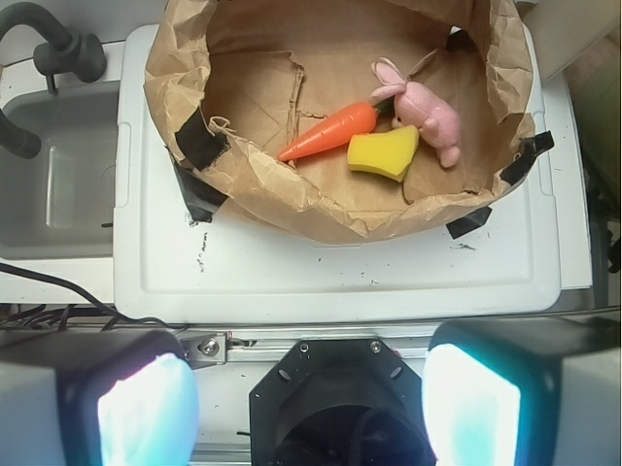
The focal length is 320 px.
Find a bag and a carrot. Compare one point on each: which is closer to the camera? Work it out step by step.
Bag: at (292, 199), depth ≈ 17.6 cm
Carrot: at (331, 130), depth ≈ 27.7 cm
Depths: 17.6 < 27.7
Closer to the camera: bag
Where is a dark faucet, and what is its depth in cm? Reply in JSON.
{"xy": [50, 49], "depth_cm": 28.0}
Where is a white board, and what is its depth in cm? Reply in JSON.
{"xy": [341, 271], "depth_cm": 29.1}
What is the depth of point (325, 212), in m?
0.168
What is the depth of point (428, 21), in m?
0.279
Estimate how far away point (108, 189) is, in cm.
31.5
